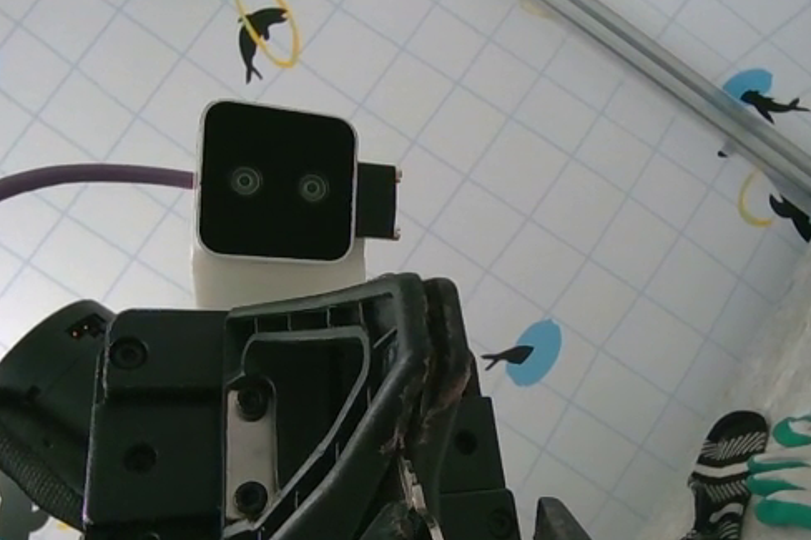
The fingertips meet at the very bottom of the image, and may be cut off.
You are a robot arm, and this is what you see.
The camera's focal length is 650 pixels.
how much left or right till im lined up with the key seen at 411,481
left: 10 millimetres
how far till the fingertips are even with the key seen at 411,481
14 millimetres
